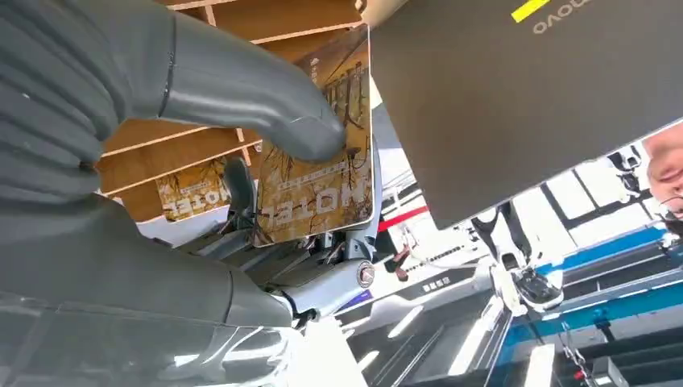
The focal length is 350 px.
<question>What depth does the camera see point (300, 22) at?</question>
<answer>Approximately 210 millimeters</answer>
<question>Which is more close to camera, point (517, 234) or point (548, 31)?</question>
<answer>Point (548, 31)</answer>
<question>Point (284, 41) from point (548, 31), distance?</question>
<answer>Approximately 229 millimeters</answer>
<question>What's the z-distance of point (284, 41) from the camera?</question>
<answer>Approximately 228 millimeters</answer>
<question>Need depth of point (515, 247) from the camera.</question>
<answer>Approximately 1880 millimeters</answer>
